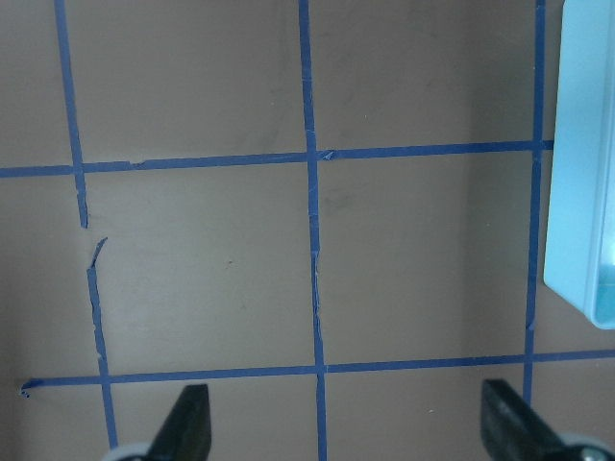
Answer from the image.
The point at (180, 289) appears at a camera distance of 492 mm.
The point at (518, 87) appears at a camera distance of 459 mm.
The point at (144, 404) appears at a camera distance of 515 mm.
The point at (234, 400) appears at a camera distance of 515 mm.
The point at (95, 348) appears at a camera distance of 502 mm.
